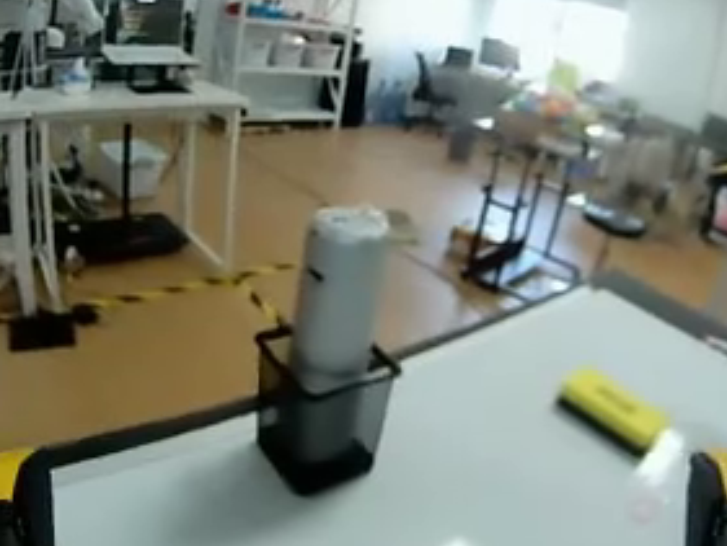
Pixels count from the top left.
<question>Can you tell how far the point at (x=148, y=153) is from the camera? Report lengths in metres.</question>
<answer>2.95 m</answer>
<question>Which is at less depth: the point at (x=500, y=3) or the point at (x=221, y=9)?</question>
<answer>the point at (x=221, y=9)</answer>
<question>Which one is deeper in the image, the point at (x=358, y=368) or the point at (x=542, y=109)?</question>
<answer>the point at (x=542, y=109)</answer>
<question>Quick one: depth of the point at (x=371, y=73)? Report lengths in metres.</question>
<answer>5.51 m</answer>
